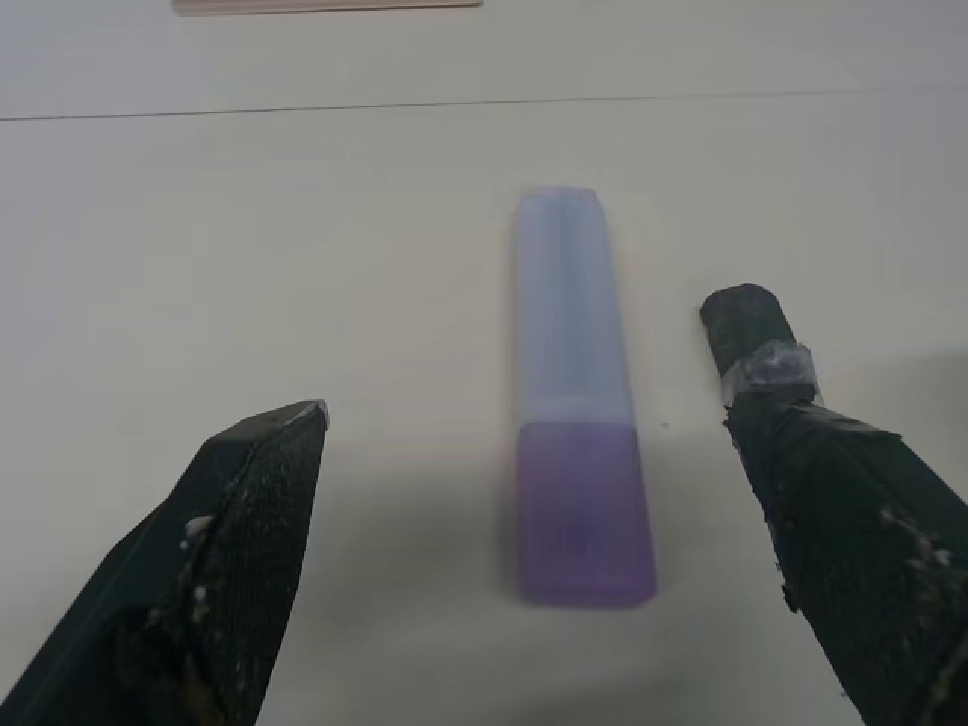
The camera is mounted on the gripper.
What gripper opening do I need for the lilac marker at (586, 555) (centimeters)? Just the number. 2.7
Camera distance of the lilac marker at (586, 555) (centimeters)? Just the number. 12.0
